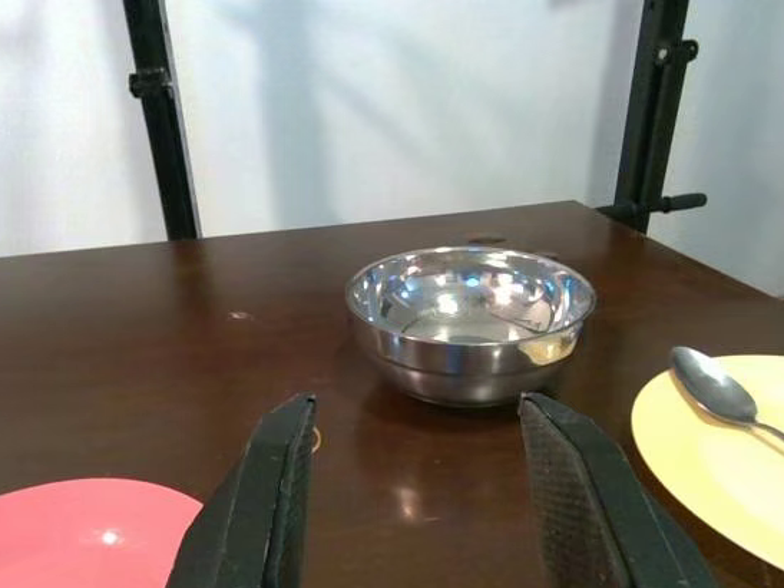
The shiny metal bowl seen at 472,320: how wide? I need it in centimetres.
It's about 13.6cm across.
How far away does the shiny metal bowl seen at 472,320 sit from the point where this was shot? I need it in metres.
I'd estimate 0.415m.
